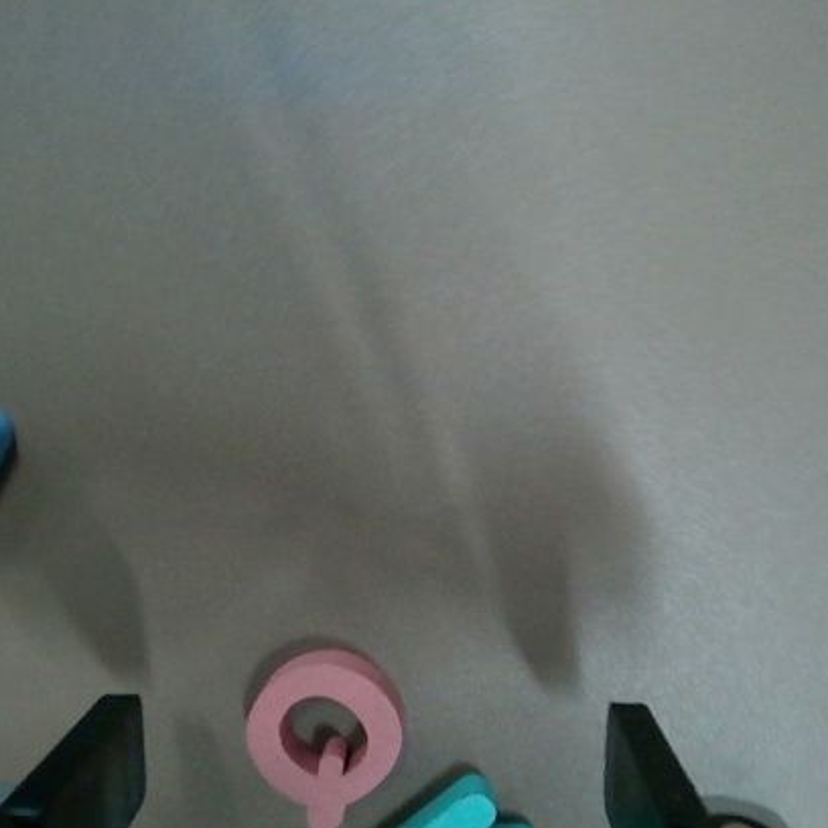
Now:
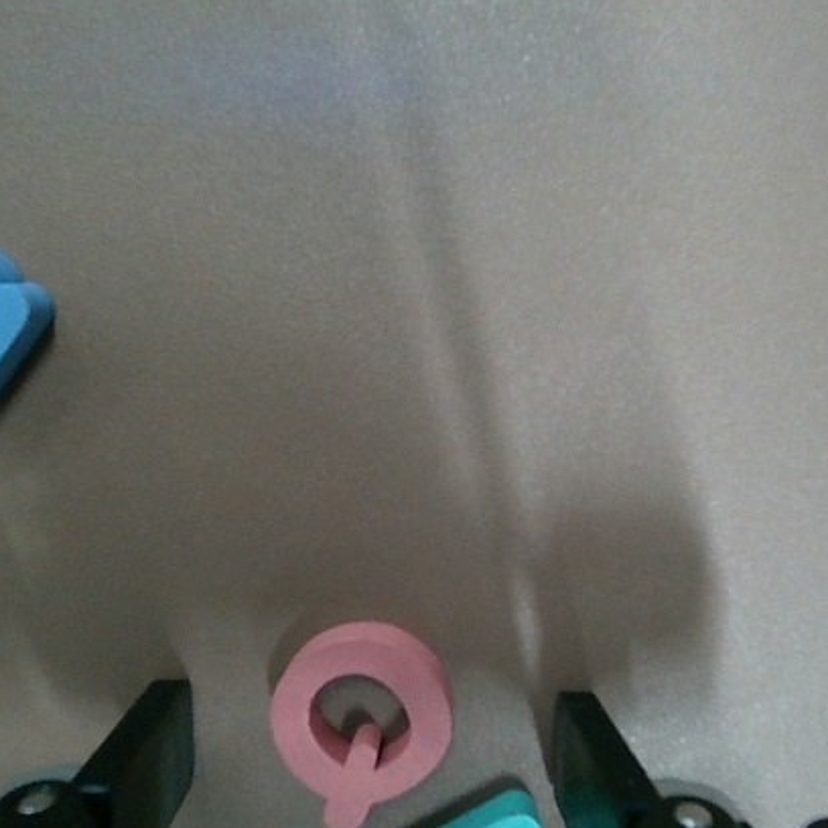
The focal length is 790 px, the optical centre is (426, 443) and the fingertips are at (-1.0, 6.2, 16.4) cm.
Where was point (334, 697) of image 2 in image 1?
[301, 717]
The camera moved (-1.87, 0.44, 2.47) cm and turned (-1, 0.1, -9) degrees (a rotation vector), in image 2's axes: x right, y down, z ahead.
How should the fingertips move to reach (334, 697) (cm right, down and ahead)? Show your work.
Same point in image 1: (301, 717)
Lens distortion: small
Without the rotation = (301, 717) rotated by (1, -0.1, 9) degrees = (260, 679)
Disparity in x = 260 - 334 = -74 px
Pixels from centre = 260 - 426 = -166 px
Depth = (focal length * move right - pixels from centre * move ahead) / disparity = (790 * (-1.87) - (-166) * 2.47) / (-74) = (-1477.3 - (-410.02)) / (-74) = -1067.28 / (-74) = 14.4 cm
Right of the camera = (x - centre x) * depth / focal length = (334 - 426) * 14.4 / 790 = -1.7 cm
Down from the camera = (y - centre y) * depth / focal length = (697 - 443) * 14.4 / 790 = 4.6 cm
Offset = (right, down, depth) - fingertips = (-1.7, 4.6, 14.4) - (-1.0, 6.2, 16.4) = (-0.7, -1.6, -2.0) cm
Between the fingers? maybe
